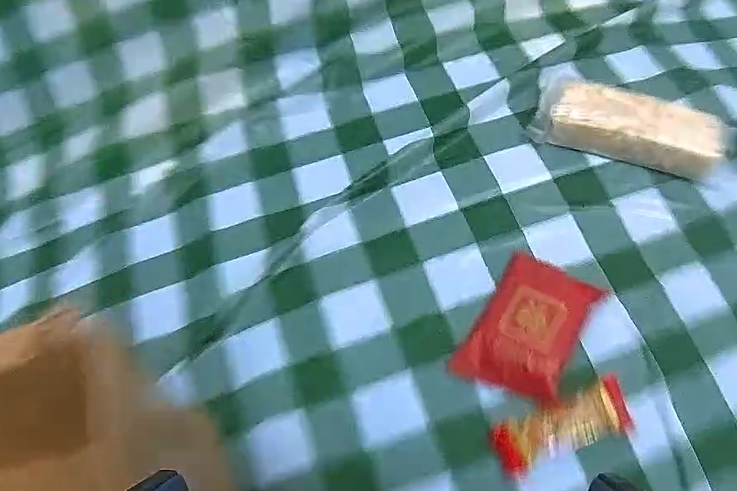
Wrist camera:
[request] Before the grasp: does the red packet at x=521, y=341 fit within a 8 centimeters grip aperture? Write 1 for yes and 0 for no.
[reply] 1
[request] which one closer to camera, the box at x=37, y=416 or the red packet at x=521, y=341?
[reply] the box
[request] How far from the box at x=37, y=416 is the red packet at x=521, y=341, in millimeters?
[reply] It comes to 236 millimeters.
